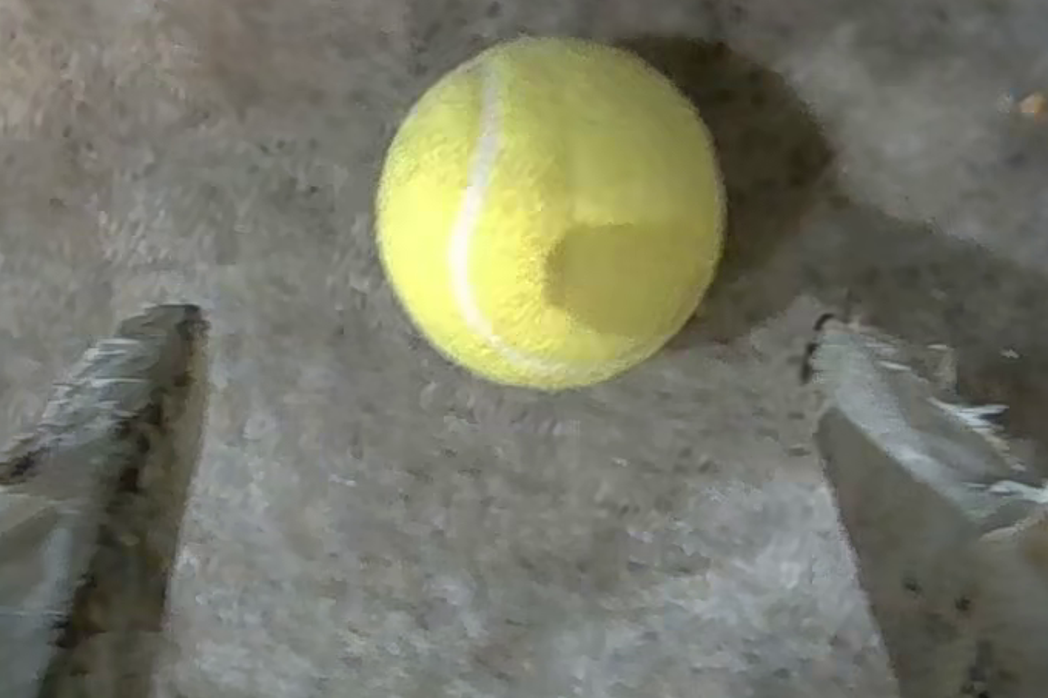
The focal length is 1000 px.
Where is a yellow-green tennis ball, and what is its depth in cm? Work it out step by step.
Location: (550, 197)
Endpoints: (549, 39), (549, 389)
Size in the image = 389 − 39 = 350 px
True size ≈ 6.3 cm
Distance from the camera = focal length × true size / size in the image = 1000 × 6.3 / 350 = 18.0 cm
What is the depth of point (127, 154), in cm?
27.8
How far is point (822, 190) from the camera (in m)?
0.200
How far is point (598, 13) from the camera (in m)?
0.208
